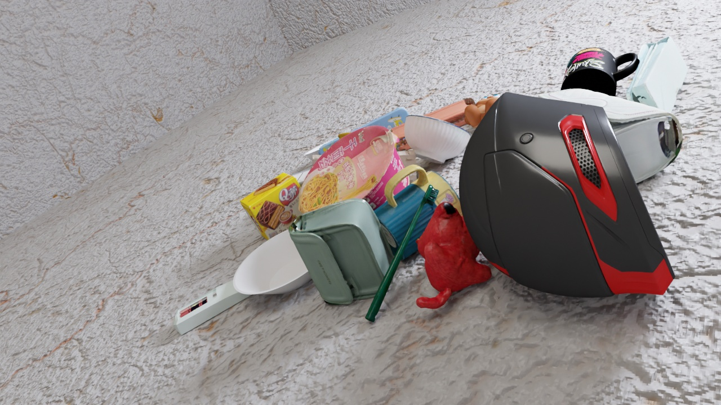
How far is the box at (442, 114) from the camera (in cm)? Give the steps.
Edges: (395, 135), (467, 104)
True size ≈ 15.9 cm
Apparent size = √((467 − 395)² + (135 − 104)²) = 78 px
Focal length ≈ 520 px
Distance from the camera = focal length × true size / apparent size = 520 × 15.9 / 78 = 106.0 cm
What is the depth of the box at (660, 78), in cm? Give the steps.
Edges: (670, 37), (649, 105)
True size ≈ 10.5 cm
Apparent size = √((670 − 649)² + (105 − 37)²) = 71 px
Distance from the camera = focal length × true size / apparent size = 520 × 10.5 / 71 = 76.9 cm
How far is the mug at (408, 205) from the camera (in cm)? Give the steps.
Edges: (386, 239), (445, 180)
True size ≈ 11.4 cm
Apparent size = √((445 − 386)² + (239 − 180)²) = 83 px
Distance from the camera = focal length × true size / apparent size = 520 × 11.4 / 83 = 71.4 cm
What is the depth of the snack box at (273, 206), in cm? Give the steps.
Edges: (249, 216), (299, 183)
True size ≈ 11.2 cm
Apparent size = √((299 − 249)² + (216 − 183)²) = 60 px
Distance from the camera = focal length × true size / apparent size = 520 × 11.2 / 60 = 97.1 cm
